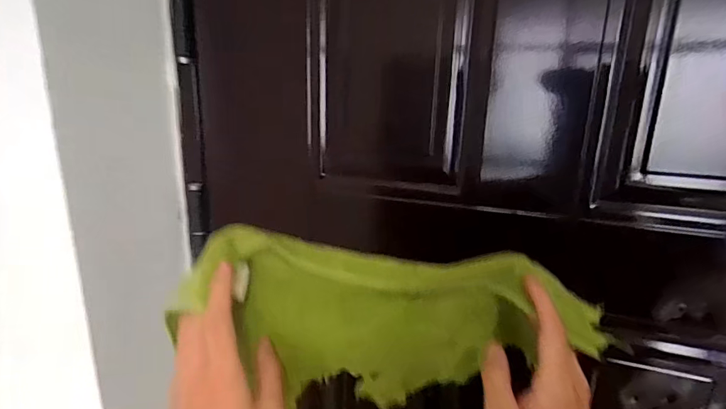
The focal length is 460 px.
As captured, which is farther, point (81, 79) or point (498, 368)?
point (81, 79)

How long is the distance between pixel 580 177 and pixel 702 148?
0.499 feet

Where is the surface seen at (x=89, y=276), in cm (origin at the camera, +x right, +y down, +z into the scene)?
(-33.5, 8.8, 54.4)

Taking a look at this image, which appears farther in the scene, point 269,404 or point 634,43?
point 634,43

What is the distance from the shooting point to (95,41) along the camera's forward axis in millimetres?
532

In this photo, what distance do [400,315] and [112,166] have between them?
1.352 feet

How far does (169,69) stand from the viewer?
0.626m

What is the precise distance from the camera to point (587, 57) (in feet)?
1.509

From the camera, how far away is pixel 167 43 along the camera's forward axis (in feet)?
2.036

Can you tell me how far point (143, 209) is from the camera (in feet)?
2.008

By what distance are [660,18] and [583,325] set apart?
0.308 meters

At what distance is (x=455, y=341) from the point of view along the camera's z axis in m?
0.398

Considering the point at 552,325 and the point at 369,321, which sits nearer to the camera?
the point at 552,325

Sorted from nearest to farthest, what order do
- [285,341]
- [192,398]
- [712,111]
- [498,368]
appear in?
1. [192,398]
2. [498,368]
3. [285,341]
4. [712,111]

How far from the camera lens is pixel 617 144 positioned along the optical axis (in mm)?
470

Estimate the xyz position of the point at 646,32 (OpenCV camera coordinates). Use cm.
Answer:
(26.7, -16.1, 45.1)

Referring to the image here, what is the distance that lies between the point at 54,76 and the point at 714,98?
697mm

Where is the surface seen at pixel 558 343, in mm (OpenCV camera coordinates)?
(131, 94, 310)

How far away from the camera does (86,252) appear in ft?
1.766

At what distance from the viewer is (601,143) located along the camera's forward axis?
0.472 metres

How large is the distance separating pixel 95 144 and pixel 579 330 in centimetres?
54.3

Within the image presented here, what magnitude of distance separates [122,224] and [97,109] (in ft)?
0.479

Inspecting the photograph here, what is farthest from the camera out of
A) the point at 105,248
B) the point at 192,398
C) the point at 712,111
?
the point at 105,248
